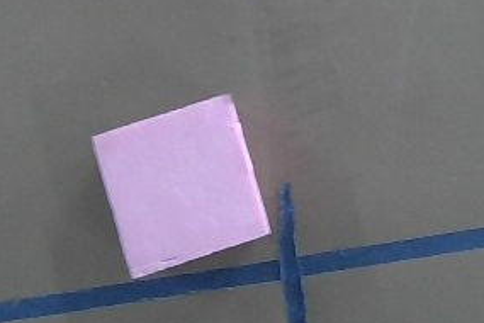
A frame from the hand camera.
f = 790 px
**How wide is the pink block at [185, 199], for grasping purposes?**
About 0.060 meters

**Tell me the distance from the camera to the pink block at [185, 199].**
About 0.328 meters

